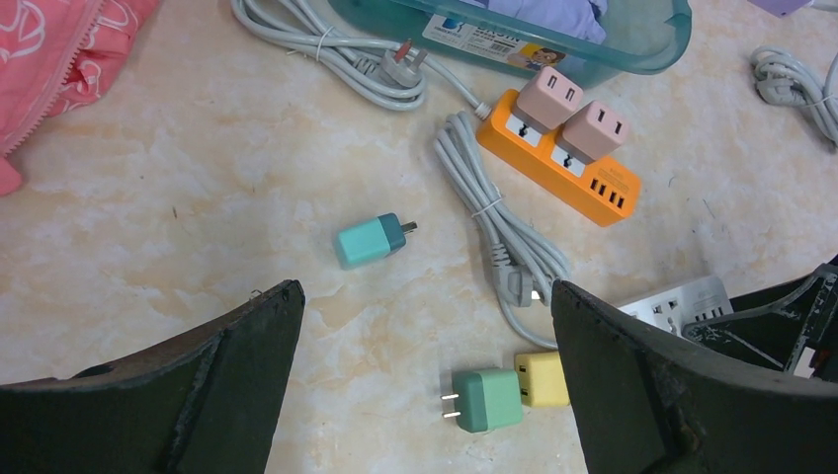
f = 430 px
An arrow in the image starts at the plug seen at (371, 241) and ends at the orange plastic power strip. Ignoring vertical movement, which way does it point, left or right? right
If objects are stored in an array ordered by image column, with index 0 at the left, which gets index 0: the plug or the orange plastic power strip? the plug
